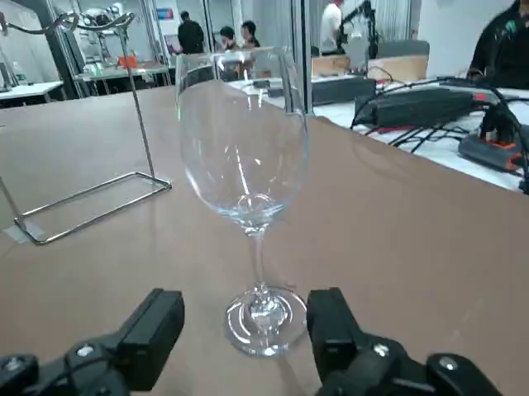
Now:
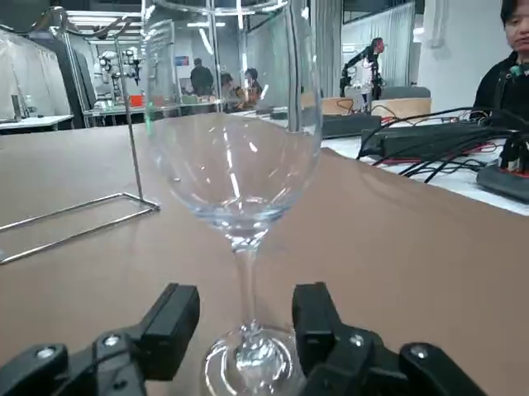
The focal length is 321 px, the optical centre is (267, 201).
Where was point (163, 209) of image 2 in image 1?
[174, 187]
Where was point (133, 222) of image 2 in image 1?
[149, 201]
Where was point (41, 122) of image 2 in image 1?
[33, 91]
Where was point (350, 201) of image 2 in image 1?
[342, 174]
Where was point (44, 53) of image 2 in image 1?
[24, 12]
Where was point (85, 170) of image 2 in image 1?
[93, 147]
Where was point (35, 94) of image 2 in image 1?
[21, 60]
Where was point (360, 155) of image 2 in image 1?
[354, 124]
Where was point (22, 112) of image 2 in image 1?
[11, 80]
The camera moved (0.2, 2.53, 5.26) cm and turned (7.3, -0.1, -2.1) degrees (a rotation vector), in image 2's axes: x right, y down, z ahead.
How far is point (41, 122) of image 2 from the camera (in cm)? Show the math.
Same point in image 1: (33, 91)
Lens distortion: small
Corrected for the turn = (33, 91) rotated by (-7.3, 0.1, 2.1) degrees = (46, 127)
Shift in x = 46 - 41 = 5 px, too small to triangulate
Depth by eye ≈ 262.8 cm
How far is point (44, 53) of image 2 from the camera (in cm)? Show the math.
Same point in image 1: (24, 12)
Lens distortion: small
Corrected for the turn = (24, 12) rotated by (-7.3, 0.1, 2.1) degrees = (46, 56)
Shift in y = 56 - 53 = 3 px, too small to triangulate
Depth by eye ≈ 454.5 cm
